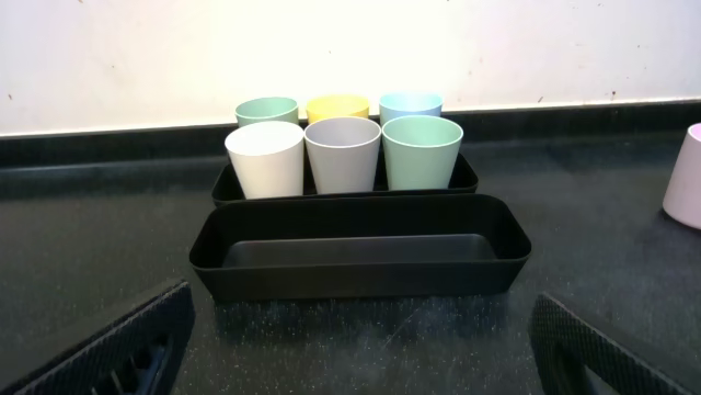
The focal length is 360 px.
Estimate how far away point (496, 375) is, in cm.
22.7
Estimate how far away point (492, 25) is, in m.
0.43
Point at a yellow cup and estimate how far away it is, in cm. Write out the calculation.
Pixel: (336, 102)
Edges: (307, 110), (368, 104)
Apparent span = √((368 - 307)² + (110 - 104)²) = 61 px
Physical span ≈ 7.1 cm
Distance from the camera = focal length × physical span / apparent span = 360 × 7.1 / 61 = 41.9 cm
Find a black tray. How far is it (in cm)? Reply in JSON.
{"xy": [434, 245], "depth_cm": 33.0}
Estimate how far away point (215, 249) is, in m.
0.32
